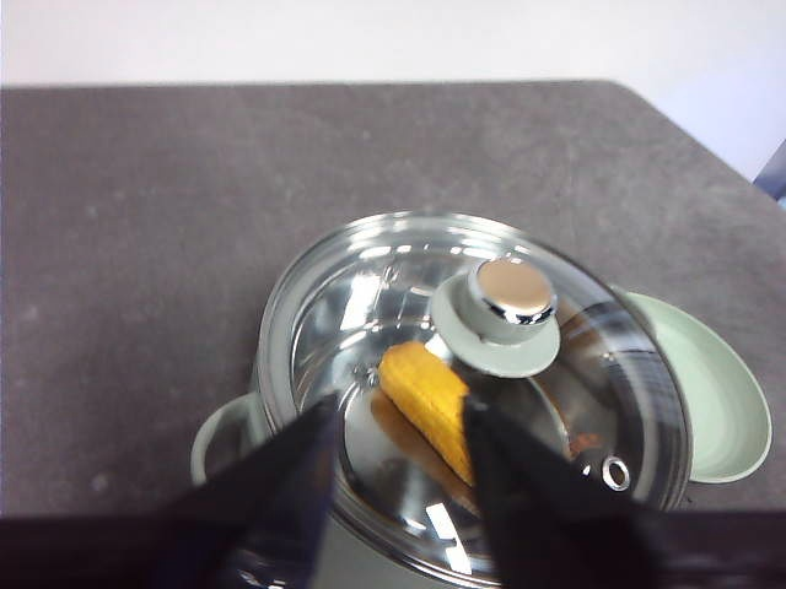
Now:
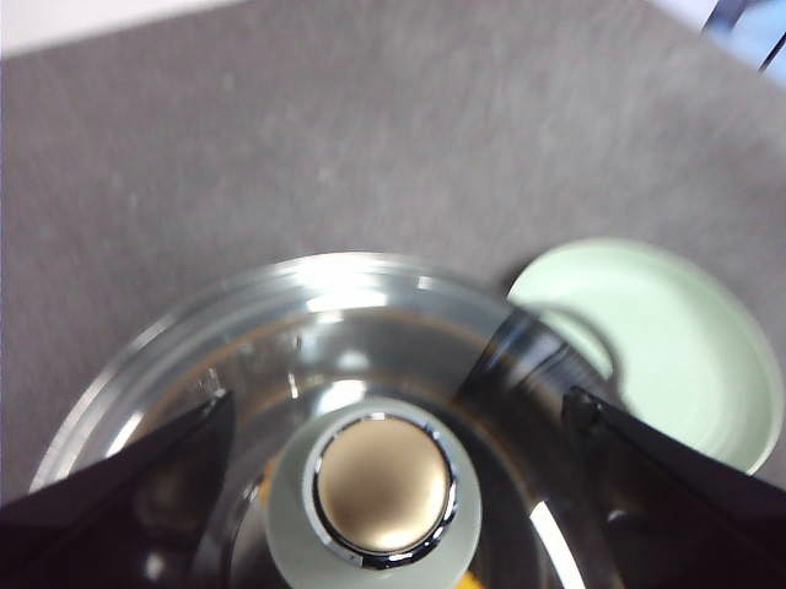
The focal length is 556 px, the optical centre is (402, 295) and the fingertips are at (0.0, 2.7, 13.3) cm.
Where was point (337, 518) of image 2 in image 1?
[490, 294]
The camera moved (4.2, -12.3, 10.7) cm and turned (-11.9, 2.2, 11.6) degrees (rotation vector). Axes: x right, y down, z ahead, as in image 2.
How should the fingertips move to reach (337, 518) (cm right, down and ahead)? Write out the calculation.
Match in image 1: (490, 294)
Lens distortion: small
Without the rotation = (490, 294) rotated by (11.9, -2.2, -11.6) degrees = (456, 162)
Parallax in y = 162 - 518 = -356 px
Pixels from centre = 162 - 295 = -133 px
Depth = (focal length × move down - pixels from centre × move ahead) / parallax = (556 × (-12.3) - (-133) × 10.7) / (-356) = (-6838.8 - (-1423.1)) / (-356) = -5415.7 / (-356) = 15.2 cm
Right of the camera = (x - centre x) × depth / focal length = (337 - 402) × 15.2 / 556 = -1.8 cm
Down from the camera = (y - centre y) × depth / focal length = (518 - 295) × 15.2 / 556 = 6.1 cm
Offset = (right, down, depth) - fingertips = (-1.8, 6.1, 15.2) - (0.0, 2.7, 13.3) = (-1.8, 3.4, 1.9) cm
If I closed now, would that point be between the fingertips? no
